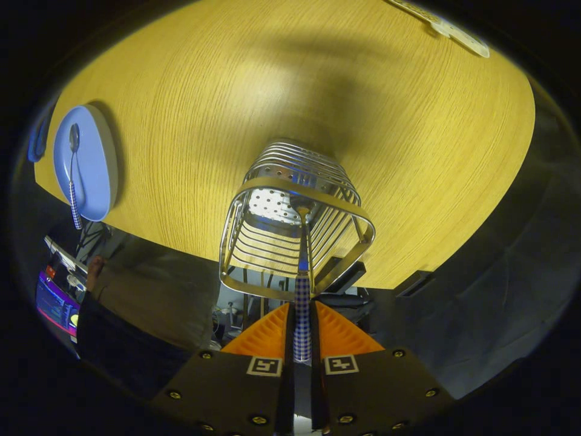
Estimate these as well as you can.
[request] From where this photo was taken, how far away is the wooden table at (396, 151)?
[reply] 6.4 in
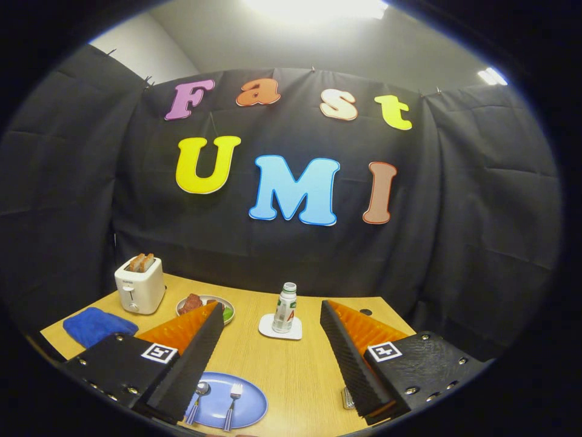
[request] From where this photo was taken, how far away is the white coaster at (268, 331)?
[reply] 20.9 in
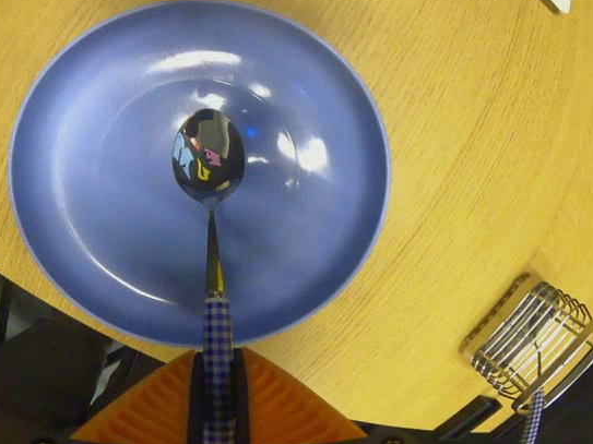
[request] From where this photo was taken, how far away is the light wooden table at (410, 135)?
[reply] 8.4 in
